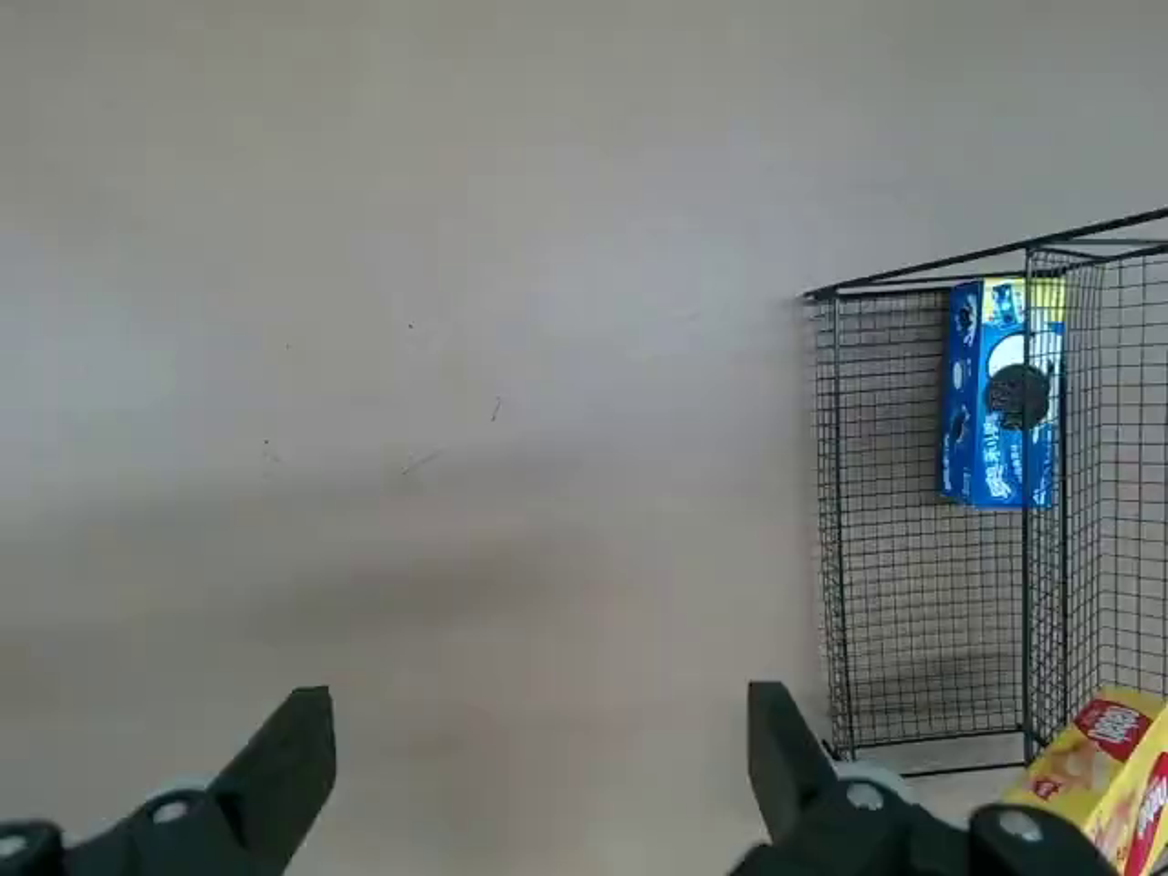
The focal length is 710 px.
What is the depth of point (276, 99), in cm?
55.6
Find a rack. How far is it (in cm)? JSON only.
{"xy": [924, 701], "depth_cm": 61.4}
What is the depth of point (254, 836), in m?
0.108
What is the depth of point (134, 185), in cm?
56.2
